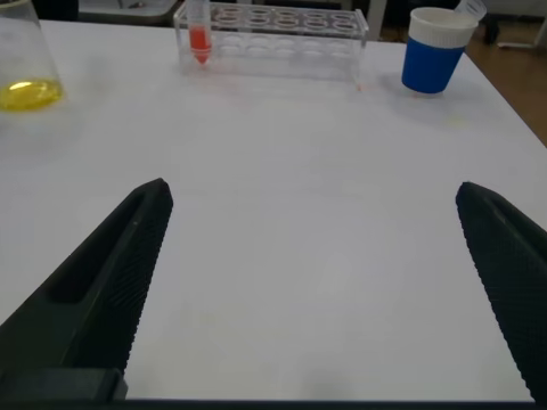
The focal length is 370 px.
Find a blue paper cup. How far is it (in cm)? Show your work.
Location: (442, 27)
Opposite edges: (407, 46), (461, 55)
Size in pixels = √((461 − 407)² + (55 − 46)²) = 55 px
Physical size ≈ 6.5 cm
Depth = focal length × physical size / size in pixels = 370 × 6.5 / 55 = 43.7 cm
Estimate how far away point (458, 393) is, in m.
0.223
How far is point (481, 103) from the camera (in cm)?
49.0
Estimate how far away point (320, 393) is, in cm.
21.8
